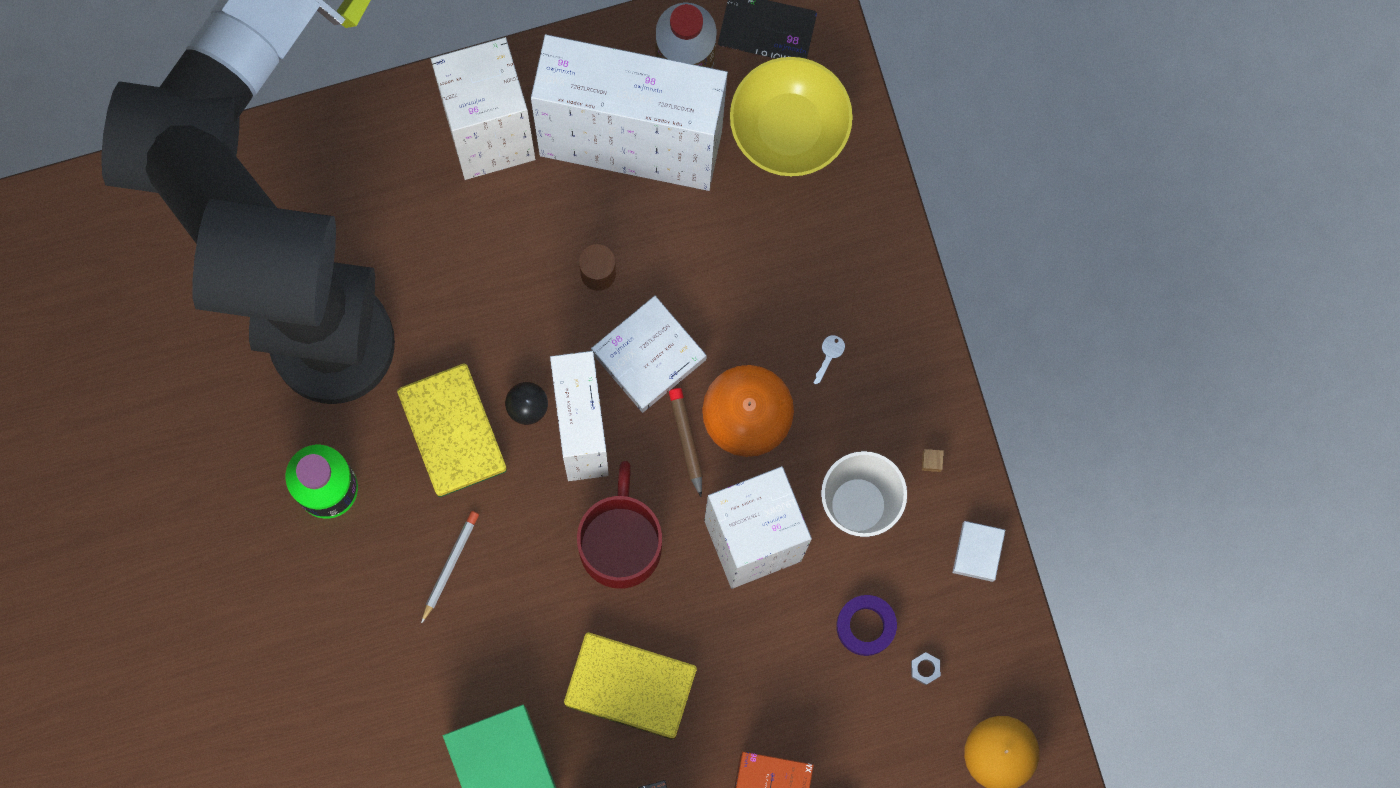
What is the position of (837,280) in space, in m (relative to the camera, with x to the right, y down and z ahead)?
(0.129, -0.107, 2.940)

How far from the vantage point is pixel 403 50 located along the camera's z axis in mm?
3623

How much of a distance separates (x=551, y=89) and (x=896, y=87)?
0.964 m

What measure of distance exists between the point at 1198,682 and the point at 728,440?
904 millimetres

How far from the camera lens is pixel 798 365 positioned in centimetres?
292.7

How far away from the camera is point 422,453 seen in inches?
113.57

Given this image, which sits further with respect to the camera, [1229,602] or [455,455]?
[1229,602]

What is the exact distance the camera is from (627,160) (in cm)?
289.5

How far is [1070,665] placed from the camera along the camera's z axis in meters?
3.525

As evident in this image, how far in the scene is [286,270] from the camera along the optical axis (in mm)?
2388

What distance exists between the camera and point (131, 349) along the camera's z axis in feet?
9.579

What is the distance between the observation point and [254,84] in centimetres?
257.7

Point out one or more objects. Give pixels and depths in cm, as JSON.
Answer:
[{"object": "bowl", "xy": [791, 116], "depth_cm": 296.0}]

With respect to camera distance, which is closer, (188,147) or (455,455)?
(188,147)

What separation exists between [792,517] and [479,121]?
0.446m

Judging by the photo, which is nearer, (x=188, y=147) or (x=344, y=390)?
(x=188, y=147)

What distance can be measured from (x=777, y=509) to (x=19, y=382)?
0.740 m

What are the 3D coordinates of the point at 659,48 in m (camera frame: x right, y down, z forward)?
(-0.037, -0.319, 2.888)
